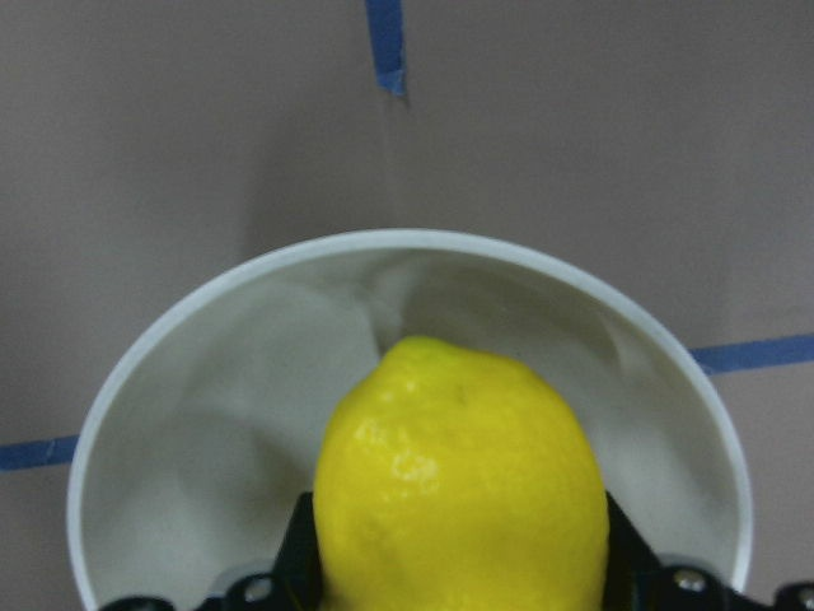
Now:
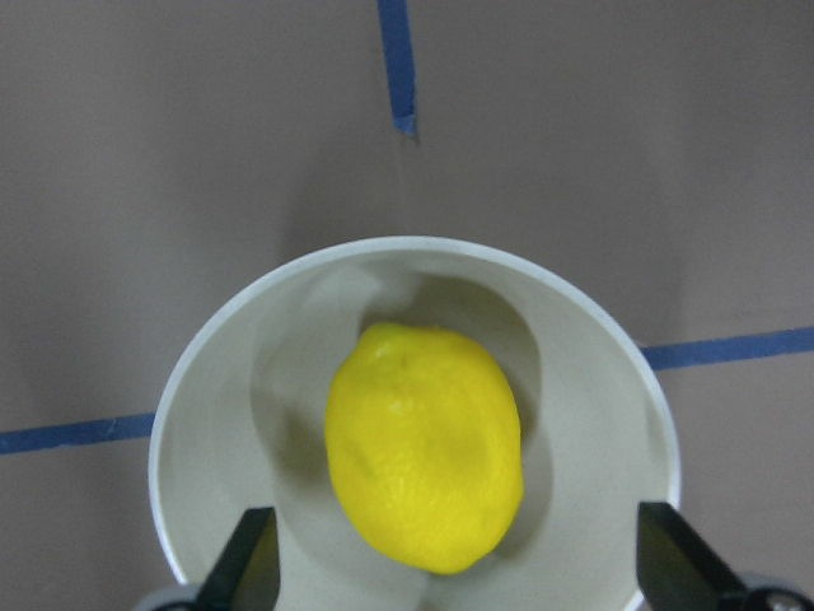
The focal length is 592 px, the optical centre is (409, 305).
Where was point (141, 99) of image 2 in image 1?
[61, 52]
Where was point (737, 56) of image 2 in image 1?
out of view
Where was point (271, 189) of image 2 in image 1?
[228, 163]
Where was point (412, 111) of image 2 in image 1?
[400, 65]
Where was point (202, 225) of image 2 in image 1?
[145, 210]
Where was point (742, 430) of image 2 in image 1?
[791, 444]
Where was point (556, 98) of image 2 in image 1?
[581, 46]
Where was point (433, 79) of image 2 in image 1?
[427, 22]
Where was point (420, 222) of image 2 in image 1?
[412, 202]
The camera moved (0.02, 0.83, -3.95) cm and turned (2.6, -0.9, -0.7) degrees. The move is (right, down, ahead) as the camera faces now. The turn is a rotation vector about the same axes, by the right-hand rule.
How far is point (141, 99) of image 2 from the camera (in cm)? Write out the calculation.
Match in image 1: (61, 52)
Lens distortion: small
Corrected for the turn = (61, 52) rotated by (-2.6, 0.9, 0.7) degrees = (82, 81)
Shift in x = 82 - 141 = -59 px
Pixels from centre = 82 - 409 = -327 px
Depth = (focal length · move right - pixels from centre · move ahead) / shift = (592 · 0.02 - (-327) · (-3.95)) / (-59) = (11.84 - 1291.65) / (-59) = -1279.81 / (-59) = 21.7 cm
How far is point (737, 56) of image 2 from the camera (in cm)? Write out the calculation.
Match in image 1: out of view, so can't triangulate
Depth ≈ 20.3 cm
